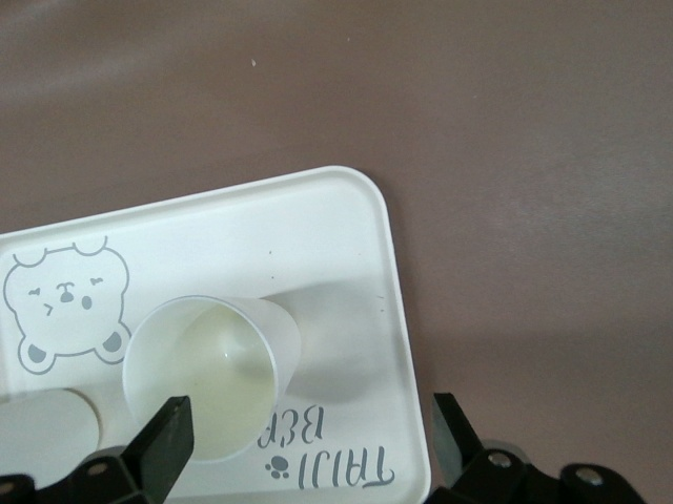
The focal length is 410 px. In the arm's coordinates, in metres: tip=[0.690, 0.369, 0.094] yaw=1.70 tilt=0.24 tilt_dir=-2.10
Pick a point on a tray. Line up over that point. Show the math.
Tray: at (300, 240)
Where the gripper would land: (348, 352)
Offset right in the picture ≈ -0.030 m
Offset up in the picture ≈ 0.070 m
Picture right, in the arm's axes = (cos(yaw), sin(yaw)) = (cos(1.70), sin(1.70)) = (-0.129, 0.992)
Picture up, in the arm's axes = (-sin(yaw), cos(yaw)) = (-0.992, -0.129)
Move = offset right × picture right + offset up × picture up = -0.030 × (-0.129, 0.992) + 0.070 × (-0.992, -0.129) = (-0.066, -0.039) m
Target = tip + move = (0.690, 0.369) + (-0.066, -0.039) = (0.624, 0.330) m
Length of the move = √((-0.066)² + (-0.039)²) = 0.077 m
Lined up before moving (within 0.02 m)? 0.077 ≥ 0.02, so no
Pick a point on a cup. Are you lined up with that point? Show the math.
Cup: at (225, 352)
Where the gripper would land: (348, 352)
Offset right in the picture ≈ -0.083 m
Offset up in the picture ≈ -0.003 m
Picture right, in the arm's axes = (cos(yaw), sin(yaw)) = (cos(1.70), sin(1.70)) = (-0.129, 0.992)
Picture up, in the arm's axes = (-sin(yaw), cos(yaw)) = (-0.992, -0.129)
Move = offset right × picture right + offset up × picture up = -0.083 × (-0.129, 0.992) + (-0.003) × (-0.992, -0.129) = (0.014, -0.082) m
Target = tip + move = (0.690, 0.369) + (0.014, -0.082) = (0.704, 0.287) m
Length of the move = √(0.014² + (-0.082)²) = 0.083 m
Lined up (within 0.02 m)? 0.083 ≥ 0.02, so no
